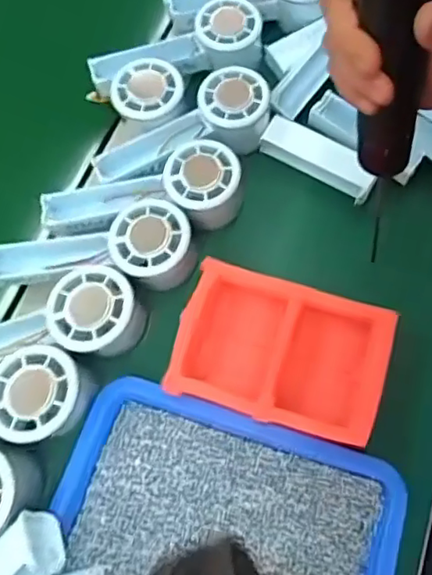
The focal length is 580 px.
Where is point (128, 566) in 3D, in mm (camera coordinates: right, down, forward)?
(-49, 171, 432)

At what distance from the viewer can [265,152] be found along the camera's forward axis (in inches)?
19.28

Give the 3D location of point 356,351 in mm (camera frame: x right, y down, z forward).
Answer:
(108, 44, 440)

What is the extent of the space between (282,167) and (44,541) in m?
0.307

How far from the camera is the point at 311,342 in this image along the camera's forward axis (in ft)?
1.448

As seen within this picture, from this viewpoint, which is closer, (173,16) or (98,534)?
(98,534)

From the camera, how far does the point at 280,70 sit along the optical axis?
50.2 centimetres

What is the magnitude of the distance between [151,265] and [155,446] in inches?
4.89

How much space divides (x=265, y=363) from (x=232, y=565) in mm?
330

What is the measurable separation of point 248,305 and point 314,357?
6.2 cm

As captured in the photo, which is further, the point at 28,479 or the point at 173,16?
the point at 173,16

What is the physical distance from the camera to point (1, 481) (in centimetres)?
40.6

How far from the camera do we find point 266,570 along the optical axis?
41.3 centimetres

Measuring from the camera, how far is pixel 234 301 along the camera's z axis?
436 millimetres

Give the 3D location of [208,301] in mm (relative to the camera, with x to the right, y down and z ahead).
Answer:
(-1, 6, 433)

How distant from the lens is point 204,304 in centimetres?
43.2

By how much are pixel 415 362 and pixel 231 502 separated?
0.176 metres

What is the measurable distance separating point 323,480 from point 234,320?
0.400ft

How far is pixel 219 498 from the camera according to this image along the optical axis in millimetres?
431

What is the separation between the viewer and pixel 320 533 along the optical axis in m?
0.412

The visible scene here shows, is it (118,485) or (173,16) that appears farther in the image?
(173,16)
